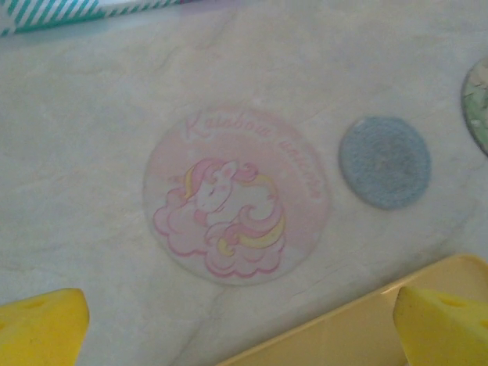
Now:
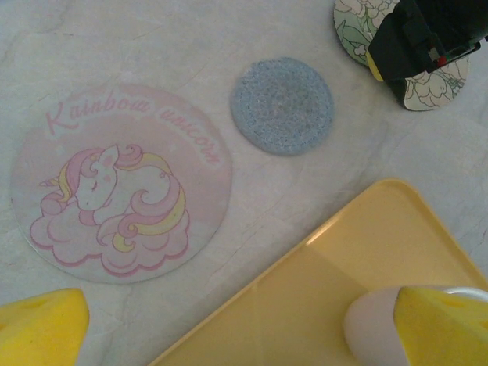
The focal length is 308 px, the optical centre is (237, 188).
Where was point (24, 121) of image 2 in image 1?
[167, 121]
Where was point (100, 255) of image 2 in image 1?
[205, 253]
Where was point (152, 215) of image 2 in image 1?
[254, 230]
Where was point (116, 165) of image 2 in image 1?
[233, 178]
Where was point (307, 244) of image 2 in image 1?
[381, 294]
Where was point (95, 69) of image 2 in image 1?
[232, 90]
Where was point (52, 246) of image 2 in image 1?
[168, 234]
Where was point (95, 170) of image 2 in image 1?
[215, 178]
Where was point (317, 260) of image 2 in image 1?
[387, 310]
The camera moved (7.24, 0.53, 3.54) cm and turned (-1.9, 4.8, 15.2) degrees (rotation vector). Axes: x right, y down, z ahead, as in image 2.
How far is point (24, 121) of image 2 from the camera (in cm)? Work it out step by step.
Same point in image 1: (167, 121)
Lens distortion: small
Without the rotation = (167, 121) rotated by (1.9, -4.8, -15.2) degrees = (122, 133)
Disparity in x = 122 - 24 = 98 px
Pixels from centre = 122 - 237 = -115 px
Depth = (focal length · move right - pixels from centre · move ahead) / disparity = (308 · 7.24 - (-115) · 3.54) / 98 = (2229.92 - (-407.1)) / 98 = 2637.02 / 98 = 26.9 cm
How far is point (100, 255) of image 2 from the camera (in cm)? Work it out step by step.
Same point in image 1: (205, 253)
Lens distortion: small
Without the rotation = (205, 253) rotated by (1.9, -4.8, -15.2) degrees = (196, 253)
Disparity in x = 196 - 100 = 96 px
Pixels from centre = 196 - 237 = -41 px
Depth = (focal length · move right - pixels from centre · move ahead) / disparity = (308 · 7.24 - (-41) · 3.54) / 96 = (2229.92 - (-145.14)) / 96 = 2375.06 / 96 = 24.7 cm
